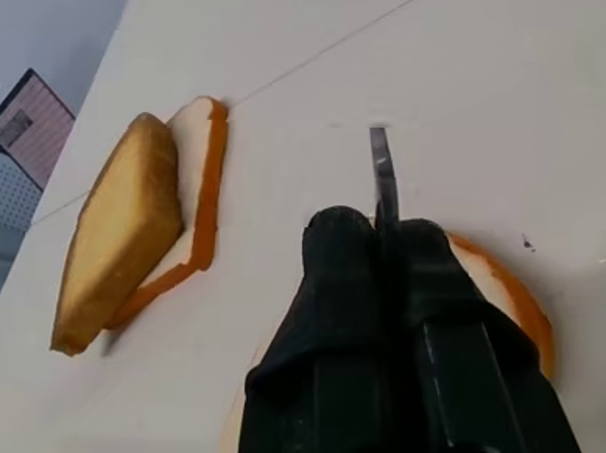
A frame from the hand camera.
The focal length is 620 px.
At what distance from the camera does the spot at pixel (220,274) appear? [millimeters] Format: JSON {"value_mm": 291}
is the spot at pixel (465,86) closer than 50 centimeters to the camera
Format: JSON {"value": true}
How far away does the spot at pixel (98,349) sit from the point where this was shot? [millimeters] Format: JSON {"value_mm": 374}
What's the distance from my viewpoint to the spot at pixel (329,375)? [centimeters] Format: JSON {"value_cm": 6}
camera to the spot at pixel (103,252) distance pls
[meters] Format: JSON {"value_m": 0.34}
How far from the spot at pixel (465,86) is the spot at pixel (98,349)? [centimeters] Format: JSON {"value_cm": 27}
